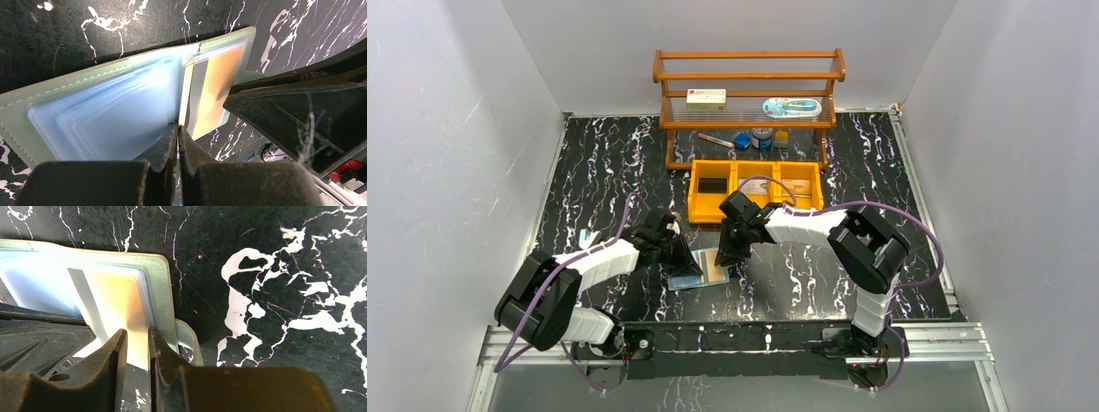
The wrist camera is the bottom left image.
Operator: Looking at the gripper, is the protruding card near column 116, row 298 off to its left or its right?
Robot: left
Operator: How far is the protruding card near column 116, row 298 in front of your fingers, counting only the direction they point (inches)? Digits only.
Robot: 0.5
